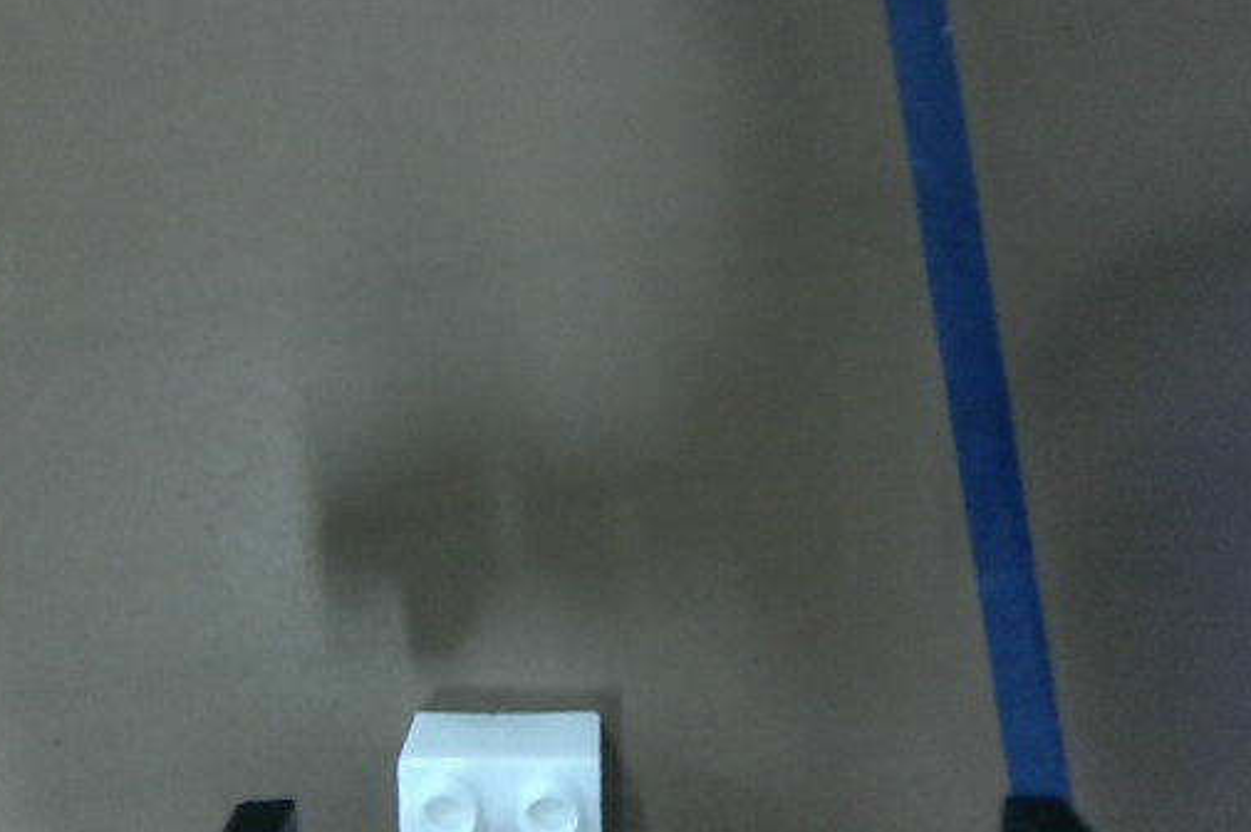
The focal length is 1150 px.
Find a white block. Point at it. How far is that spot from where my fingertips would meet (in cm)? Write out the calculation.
Where the fingertips would meet: pixel (655, 811), depth ~ 16.0 cm
White block: pixel (501, 791), depth ~ 17.4 cm
Ahead = object depth - fingertip depth = 17.4 - 16.0 = 1.4 cm
Right of the fingertips ~ -2.2 cm
Down from the fingertips ~ 0.2 cm
Total distance = sqrt(ahead**2 + right**2 + down**2) = sqrt(1.4**2 + (-2.2)**2 + 0.2**2) = 2.6 cm
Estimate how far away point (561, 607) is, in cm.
18.9
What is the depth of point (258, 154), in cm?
18.1
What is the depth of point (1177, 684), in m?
0.187
